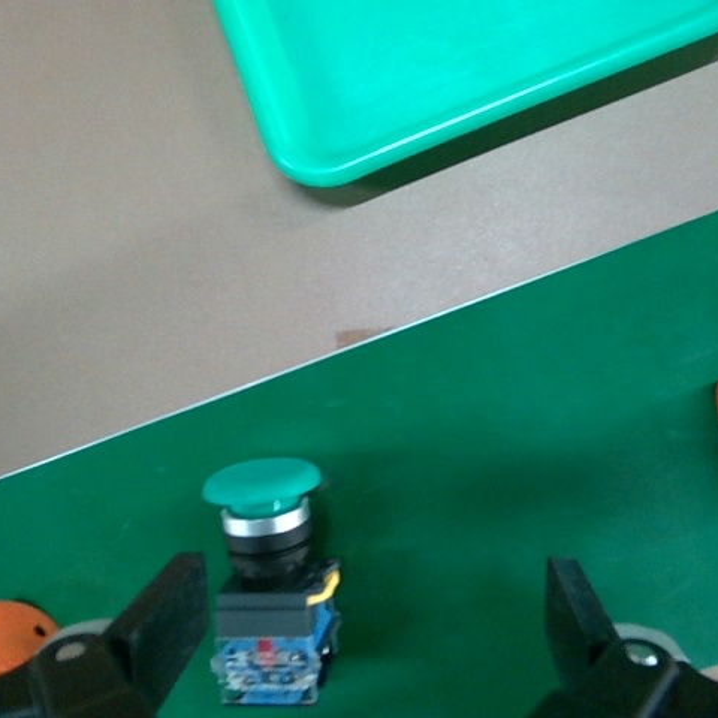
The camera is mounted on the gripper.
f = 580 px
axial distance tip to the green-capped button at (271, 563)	18 mm.
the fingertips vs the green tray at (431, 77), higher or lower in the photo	Lower.
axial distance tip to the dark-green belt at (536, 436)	44 mm.
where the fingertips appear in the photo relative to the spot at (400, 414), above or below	Below.
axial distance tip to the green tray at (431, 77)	134 mm.
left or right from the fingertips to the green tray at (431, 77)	Right.
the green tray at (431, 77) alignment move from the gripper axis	18 mm to the right / 182 mm up.
